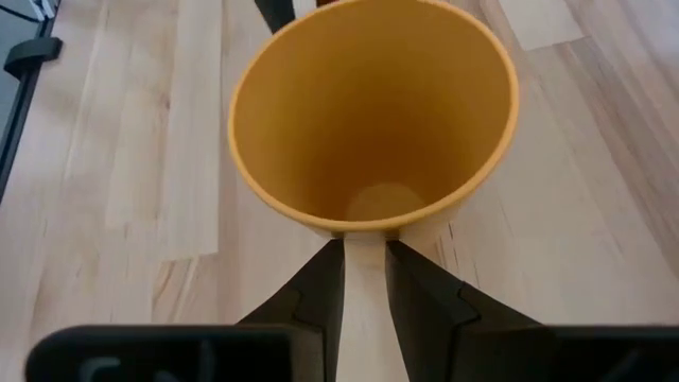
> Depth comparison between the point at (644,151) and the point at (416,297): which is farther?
The point at (644,151).
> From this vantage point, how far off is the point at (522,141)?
0.219 meters.
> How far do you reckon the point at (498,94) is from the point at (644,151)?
0.167 meters.
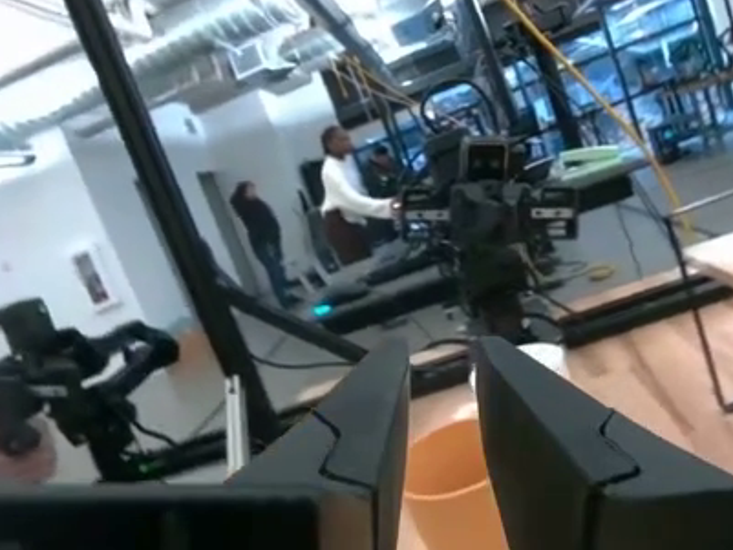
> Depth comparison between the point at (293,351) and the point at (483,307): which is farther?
The point at (293,351).
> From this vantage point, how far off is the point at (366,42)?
4.403 meters.
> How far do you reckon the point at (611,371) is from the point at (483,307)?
0.176 meters.
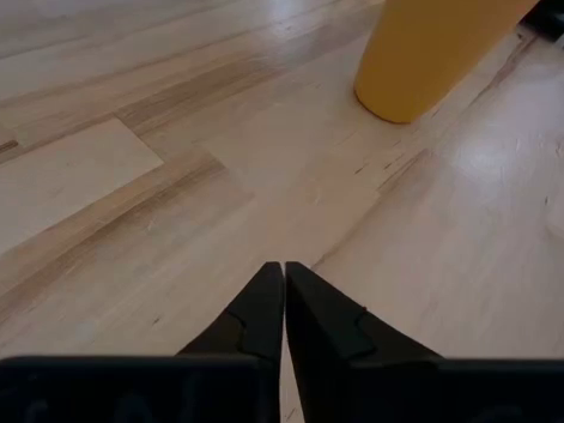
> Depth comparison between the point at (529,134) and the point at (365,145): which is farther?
The point at (529,134).
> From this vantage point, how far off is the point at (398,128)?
0.295 meters.
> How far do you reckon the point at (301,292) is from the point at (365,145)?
0.203 meters.
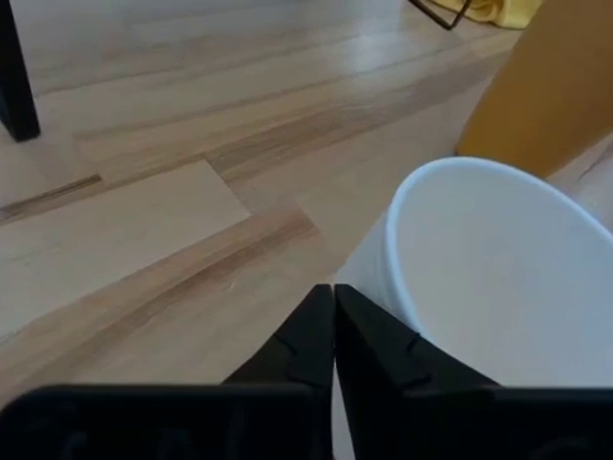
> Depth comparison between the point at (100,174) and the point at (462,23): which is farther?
The point at (462,23).
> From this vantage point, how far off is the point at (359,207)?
0.234 meters.
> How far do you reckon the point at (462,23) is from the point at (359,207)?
0.331 meters.
